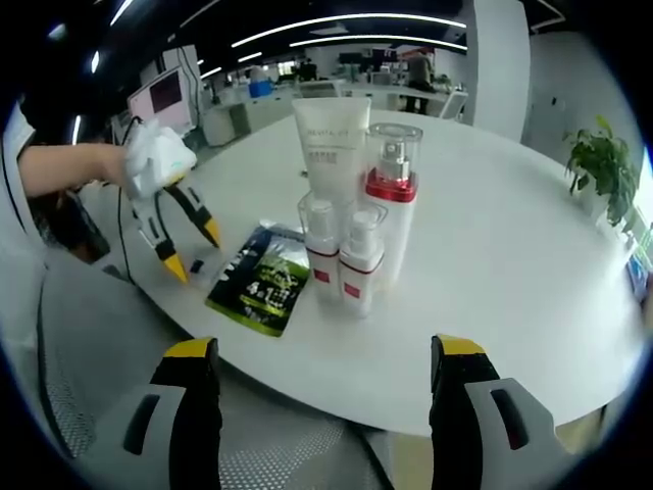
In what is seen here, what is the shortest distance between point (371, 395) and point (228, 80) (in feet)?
18.77

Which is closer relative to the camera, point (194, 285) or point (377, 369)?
point (377, 369)

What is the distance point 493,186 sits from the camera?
0.37 meters

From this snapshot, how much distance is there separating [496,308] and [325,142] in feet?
0.85

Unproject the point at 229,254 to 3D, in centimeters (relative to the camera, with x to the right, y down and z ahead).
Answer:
(-13.9, 1.3, 29.7)

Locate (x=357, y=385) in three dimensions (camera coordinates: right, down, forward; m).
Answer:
(0.031, 0.125, 0.163)

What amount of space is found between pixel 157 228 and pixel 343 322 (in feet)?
0.79

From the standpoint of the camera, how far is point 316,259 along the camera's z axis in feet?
0.58

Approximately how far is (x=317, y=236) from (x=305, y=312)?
0.10 metres

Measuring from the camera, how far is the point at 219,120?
9.459 feet

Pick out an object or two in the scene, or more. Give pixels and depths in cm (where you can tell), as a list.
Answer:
- clear-capped pump bottle (393,198)
- round white table (511,265)
- tall white squeeze tube (330,138): 14.6 cm
- potted plant (602,163)

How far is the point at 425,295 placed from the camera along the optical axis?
219mm

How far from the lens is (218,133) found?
3.03m

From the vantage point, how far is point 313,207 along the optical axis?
150 mm

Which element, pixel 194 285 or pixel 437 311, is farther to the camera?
pixel 194 285

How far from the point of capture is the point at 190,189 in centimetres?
24.5

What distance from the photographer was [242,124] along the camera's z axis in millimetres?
3009

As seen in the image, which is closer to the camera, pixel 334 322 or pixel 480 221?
pixel 334 322
